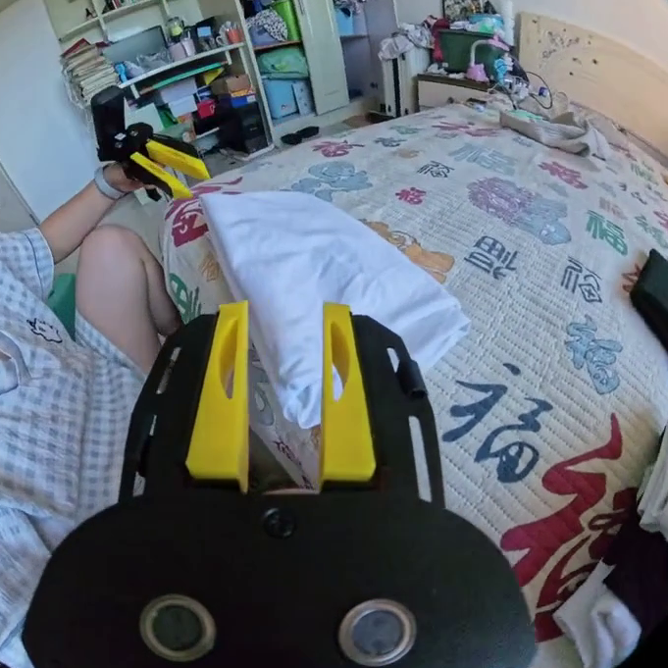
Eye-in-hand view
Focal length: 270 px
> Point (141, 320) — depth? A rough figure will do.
The depth is 0.50 metres.
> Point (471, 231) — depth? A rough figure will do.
The depth is 0.36 metres.
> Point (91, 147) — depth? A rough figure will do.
The depth is 1.26 metres.
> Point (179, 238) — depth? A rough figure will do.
The depth is 0.41 metres.
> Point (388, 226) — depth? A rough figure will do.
The depth is 0.38 metres.
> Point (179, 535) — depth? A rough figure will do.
The depth is 0.04 metres.
